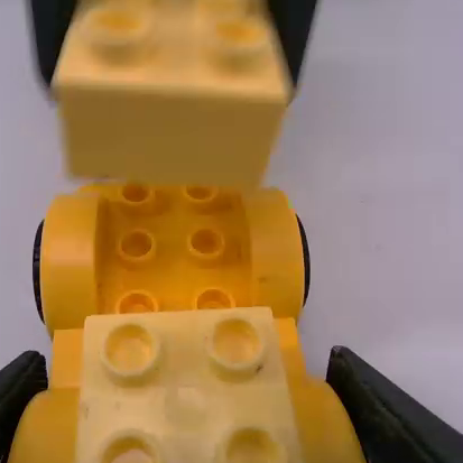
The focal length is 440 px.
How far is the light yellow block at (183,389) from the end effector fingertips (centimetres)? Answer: approximately 3.0cm
